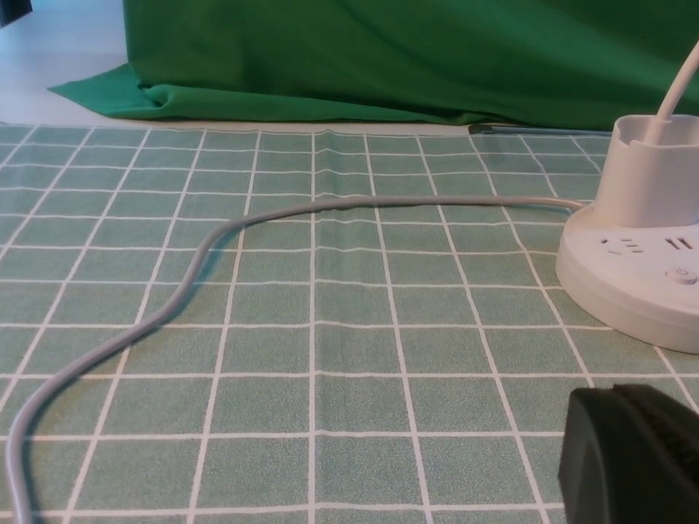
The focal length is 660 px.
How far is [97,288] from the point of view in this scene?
0.40 metres

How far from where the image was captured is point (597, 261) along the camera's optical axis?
387mm

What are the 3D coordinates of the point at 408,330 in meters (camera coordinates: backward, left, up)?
(-0.373, -0.033, -0.039)

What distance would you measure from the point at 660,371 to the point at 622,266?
2.52 inches

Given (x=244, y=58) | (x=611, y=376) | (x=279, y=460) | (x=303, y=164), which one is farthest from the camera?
(x=244, y=58)

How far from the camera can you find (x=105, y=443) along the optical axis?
0.30 metres

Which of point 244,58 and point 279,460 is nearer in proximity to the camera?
point 279,460

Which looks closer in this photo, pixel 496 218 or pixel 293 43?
pixel 496 218

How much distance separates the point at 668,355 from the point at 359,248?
200 millimetres

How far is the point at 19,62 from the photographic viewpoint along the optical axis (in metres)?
0.75

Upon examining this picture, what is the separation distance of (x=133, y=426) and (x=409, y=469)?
13.0 centimetres

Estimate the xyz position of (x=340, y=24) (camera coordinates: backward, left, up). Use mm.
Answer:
(-604, 8, 217)

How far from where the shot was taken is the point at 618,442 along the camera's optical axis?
9.7 centimetres

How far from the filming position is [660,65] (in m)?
0.61

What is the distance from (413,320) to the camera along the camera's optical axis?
0.38m

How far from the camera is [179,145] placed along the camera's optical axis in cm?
58.0

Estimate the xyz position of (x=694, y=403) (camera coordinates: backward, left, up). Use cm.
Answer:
(-33.1, -17.5, -7.2)

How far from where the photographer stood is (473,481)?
0.29 metres

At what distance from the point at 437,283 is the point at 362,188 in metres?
0.14

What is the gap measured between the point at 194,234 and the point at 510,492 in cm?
27.4

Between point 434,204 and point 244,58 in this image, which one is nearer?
point 434,204

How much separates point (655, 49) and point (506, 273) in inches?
12.88

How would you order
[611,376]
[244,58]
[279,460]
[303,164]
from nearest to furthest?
[279,460], [611,376], [303,164], [244,58]
